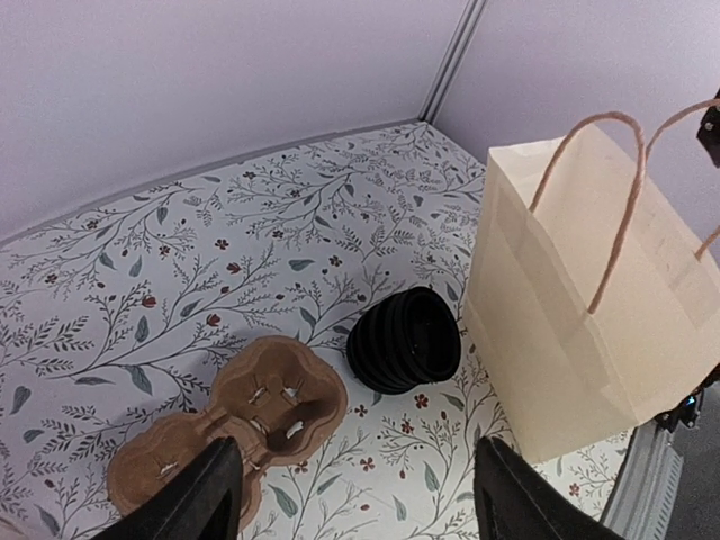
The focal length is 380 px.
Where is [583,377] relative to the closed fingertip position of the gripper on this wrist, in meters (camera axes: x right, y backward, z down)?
(0.171, -0.154, 0.034)

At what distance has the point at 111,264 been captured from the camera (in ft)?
1.230

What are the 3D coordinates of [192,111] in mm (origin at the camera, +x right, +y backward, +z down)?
(-225, -466, -210)

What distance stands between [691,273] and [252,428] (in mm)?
408

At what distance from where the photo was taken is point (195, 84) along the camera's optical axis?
0.437m

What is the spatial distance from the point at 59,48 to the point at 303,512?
512 mm

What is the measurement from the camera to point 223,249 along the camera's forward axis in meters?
0.439

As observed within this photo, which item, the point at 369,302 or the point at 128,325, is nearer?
the point at 128,325

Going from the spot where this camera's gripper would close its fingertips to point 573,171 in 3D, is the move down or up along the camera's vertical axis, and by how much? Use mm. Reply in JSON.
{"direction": "up", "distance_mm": 147}

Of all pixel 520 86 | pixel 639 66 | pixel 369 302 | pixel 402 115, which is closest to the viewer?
pixel 369 302

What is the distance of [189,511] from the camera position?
61 millimetres

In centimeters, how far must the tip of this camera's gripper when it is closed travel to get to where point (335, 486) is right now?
25.4

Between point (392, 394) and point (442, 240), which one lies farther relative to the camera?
point (442, 240)

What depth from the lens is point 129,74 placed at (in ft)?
1.181

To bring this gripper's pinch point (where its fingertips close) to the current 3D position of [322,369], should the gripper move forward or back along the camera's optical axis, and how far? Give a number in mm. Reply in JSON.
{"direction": "forward", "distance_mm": 233}

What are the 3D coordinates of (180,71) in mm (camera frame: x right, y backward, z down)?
(-222, -408, -244)

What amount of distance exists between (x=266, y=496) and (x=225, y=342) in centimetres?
15.6

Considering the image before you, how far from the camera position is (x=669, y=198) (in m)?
0.579

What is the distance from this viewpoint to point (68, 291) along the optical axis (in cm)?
33.5

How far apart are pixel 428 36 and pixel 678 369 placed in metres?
0.731

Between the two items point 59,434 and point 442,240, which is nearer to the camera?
point 59,434

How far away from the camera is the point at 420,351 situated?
343 mm

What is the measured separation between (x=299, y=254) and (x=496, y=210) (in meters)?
0.246

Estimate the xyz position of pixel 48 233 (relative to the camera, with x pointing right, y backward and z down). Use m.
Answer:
(-0.381, -0.368, -0.039)

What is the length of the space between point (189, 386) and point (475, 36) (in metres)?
0.868

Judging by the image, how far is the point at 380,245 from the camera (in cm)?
52.3

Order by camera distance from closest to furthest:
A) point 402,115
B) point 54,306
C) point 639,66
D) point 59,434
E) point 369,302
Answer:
1. point 59,434
2. point 54,306
3. point 369,302
4. point 639,66
5. point 402,115
